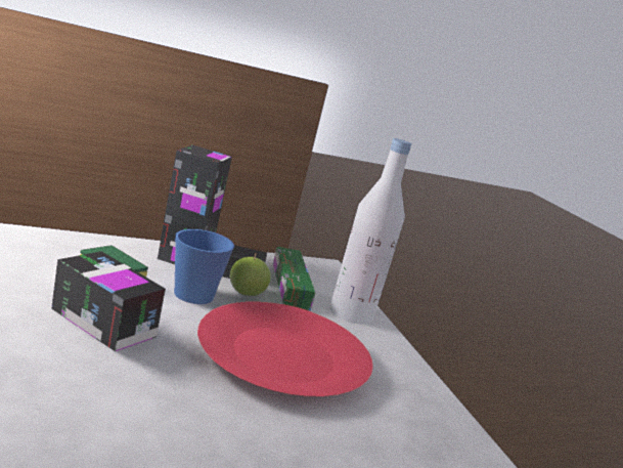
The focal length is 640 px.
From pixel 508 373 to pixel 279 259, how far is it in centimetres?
172.5

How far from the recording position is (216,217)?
1.098 metres

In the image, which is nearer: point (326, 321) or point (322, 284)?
point (326, 321)

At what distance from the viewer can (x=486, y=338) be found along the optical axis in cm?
281.5

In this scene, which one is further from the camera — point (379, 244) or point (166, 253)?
point (166, 253)

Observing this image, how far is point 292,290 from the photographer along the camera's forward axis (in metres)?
1.022

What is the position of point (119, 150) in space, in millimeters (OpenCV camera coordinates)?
(-414, -180, 1393)

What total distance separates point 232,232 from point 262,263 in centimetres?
53.9

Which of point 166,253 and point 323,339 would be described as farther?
point 166,253

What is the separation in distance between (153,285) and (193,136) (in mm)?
673

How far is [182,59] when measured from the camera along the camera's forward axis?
136.5cm

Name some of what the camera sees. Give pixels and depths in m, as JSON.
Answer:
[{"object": "cup", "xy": [199, 264], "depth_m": 0.934}, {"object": "box", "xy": [193, 196], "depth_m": 1.042}, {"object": "bottle", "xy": [371, 243], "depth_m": 0.994}]

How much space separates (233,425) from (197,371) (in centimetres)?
11.0

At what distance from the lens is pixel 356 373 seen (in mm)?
856

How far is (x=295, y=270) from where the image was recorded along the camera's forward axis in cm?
109.3

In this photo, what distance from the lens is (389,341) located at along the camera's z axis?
100.6cm

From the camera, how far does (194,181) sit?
1036 millimetres

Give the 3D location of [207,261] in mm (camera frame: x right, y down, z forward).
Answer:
(-152, 41, 933)
